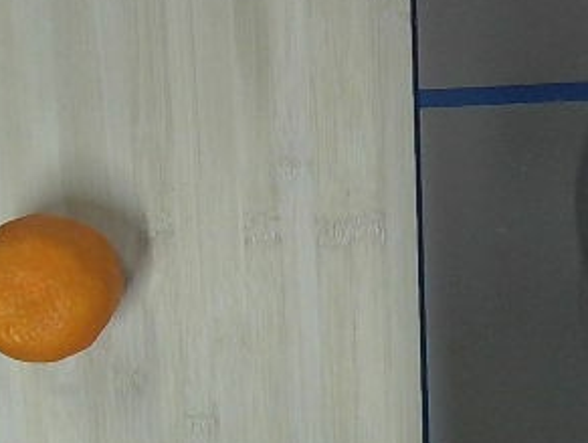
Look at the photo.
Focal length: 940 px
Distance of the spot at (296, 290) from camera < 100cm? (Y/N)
Y
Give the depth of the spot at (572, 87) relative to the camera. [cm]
50.0cm
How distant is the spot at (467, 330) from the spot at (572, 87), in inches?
5.8in
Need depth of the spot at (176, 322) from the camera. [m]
0.522m
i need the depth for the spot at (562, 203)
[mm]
509mm
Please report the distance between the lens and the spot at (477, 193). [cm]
51.2cm
